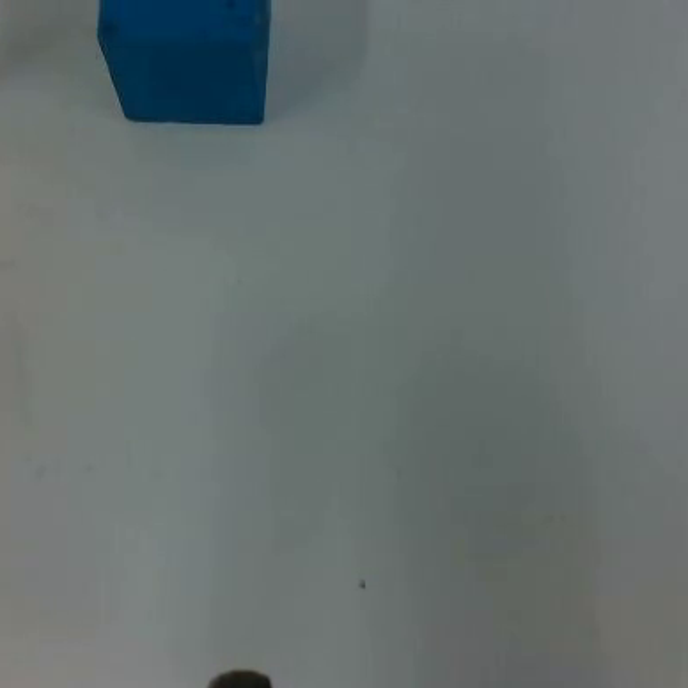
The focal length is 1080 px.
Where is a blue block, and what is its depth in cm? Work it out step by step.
Pixel: (187, 61)
Opposite edges: (107, 62), (266, 62)
Size in pixels = 266 - 107 = 159 px
True size ≈ 5.2 cm
Distance = focal length × true size / size in pixels = 1080 × 5.2 / 159 = 35.3 cm
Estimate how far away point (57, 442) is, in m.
0.36
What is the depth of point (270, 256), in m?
0.38
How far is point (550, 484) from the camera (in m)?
0.36
